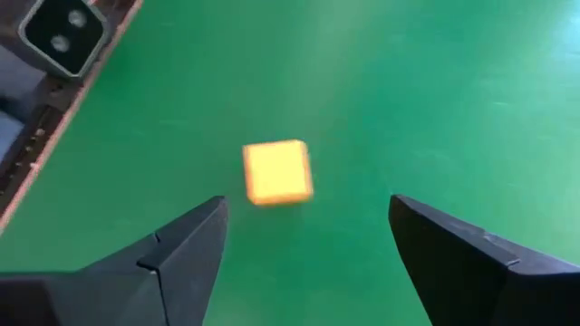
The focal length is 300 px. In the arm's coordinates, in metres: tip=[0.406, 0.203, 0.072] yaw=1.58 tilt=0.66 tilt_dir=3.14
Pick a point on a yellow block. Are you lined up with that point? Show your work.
Yellow block: pixel (278, 170)
Going straight down, the gripper lands at: (304, 228)
Gap right in the picture ~ -0.015 m
Gap up in the picture ~ 0.026 m
Picture right, in the arm's axes = (cos(yaw), sin(yaw)) = (cos(1.58), sin(1.58)) = (-0.009, 1.000)
Picture up, in the arm's axes = (-sin(yaw), cos(yaw)) = (-1.000, -0.009)
Move = gap right * picture right + gap up * picture up = -0.015 * (-0.009, 1.000) + 0.026 * (-1.000, -0.009) = (-0.026, -0.015) m
Target = tip + move = (0.406, 0.203) + (-0.026, -0.015) = (0.380, 0.188) m
Distance to move = sqrt((-0.026)**2 + (-0.015)**2) = 0.030 m
Lined up (within 0.02 m)? 0.030 >= 0.02, so no
